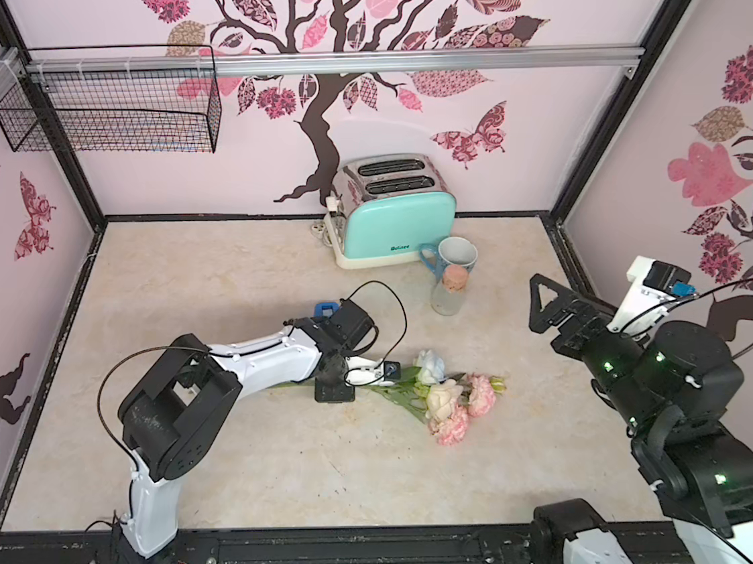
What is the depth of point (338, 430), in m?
0.892
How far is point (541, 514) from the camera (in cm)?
68.5
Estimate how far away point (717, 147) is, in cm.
80.0
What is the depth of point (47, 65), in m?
0.920
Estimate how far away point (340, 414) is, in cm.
90.8
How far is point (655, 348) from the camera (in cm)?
45.0
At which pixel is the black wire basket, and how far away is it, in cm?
(149, 110), 80.6 cm
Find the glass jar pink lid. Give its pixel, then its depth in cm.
(446, 299), 103.6 cm
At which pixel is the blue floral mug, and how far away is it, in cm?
(453, 249), 104.8 cm
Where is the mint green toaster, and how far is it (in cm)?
(382, 208), 100.6 cm
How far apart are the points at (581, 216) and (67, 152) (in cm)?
122.7
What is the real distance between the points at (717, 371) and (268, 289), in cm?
81.8
